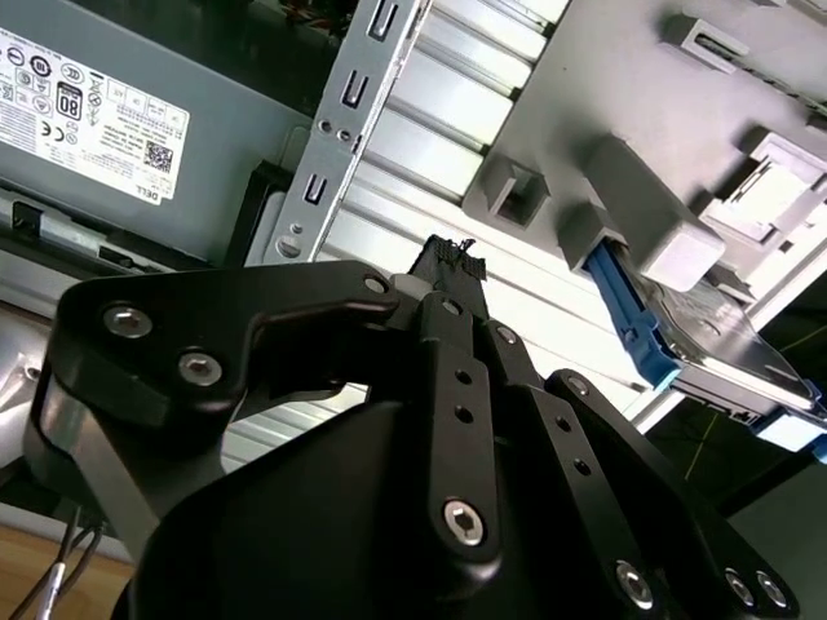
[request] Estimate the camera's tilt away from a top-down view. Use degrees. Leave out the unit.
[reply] 34
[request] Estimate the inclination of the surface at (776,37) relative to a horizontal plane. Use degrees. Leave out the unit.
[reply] 2
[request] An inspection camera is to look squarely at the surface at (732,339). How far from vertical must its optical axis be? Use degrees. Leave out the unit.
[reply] 89
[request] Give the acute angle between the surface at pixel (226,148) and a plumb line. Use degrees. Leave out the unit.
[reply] 88
